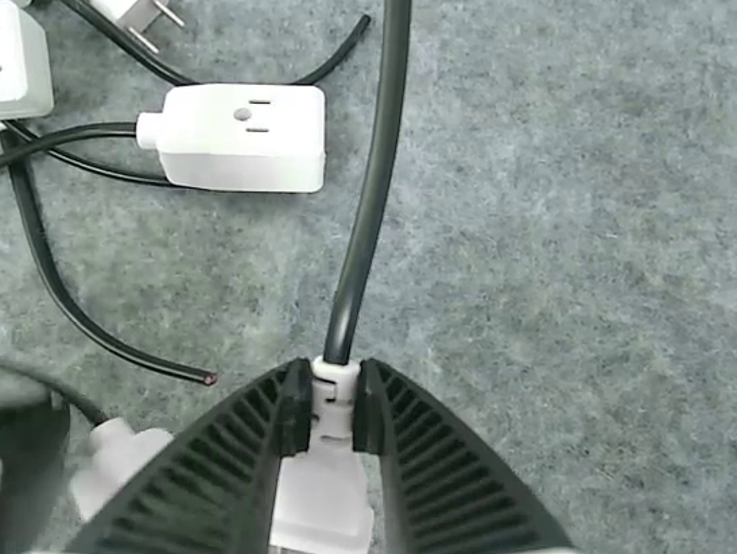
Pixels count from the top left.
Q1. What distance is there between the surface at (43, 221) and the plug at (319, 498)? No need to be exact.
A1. About 14 cm, straight-line.

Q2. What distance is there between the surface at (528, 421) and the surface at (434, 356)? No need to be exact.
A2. About 4 cm, straight-line.

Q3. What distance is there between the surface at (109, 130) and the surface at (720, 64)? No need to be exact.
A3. About 21 cm, straight-line.

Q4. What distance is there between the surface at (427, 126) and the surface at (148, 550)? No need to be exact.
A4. About 17 cm, straight-line.

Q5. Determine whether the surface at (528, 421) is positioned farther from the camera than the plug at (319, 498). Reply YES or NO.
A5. YES

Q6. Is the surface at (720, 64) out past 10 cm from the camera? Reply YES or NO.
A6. YES

